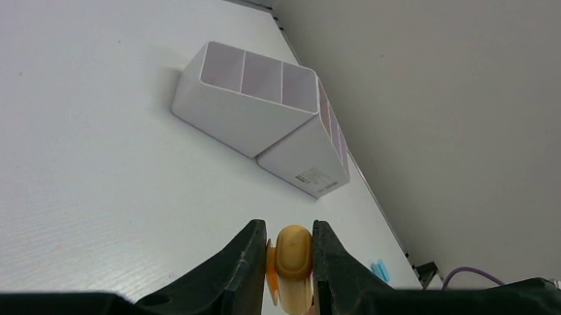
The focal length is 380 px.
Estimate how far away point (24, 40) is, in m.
0.389
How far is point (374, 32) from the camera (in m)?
0.821
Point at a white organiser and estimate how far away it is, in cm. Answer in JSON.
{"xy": [247, 98], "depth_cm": 47.3}
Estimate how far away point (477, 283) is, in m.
0.821
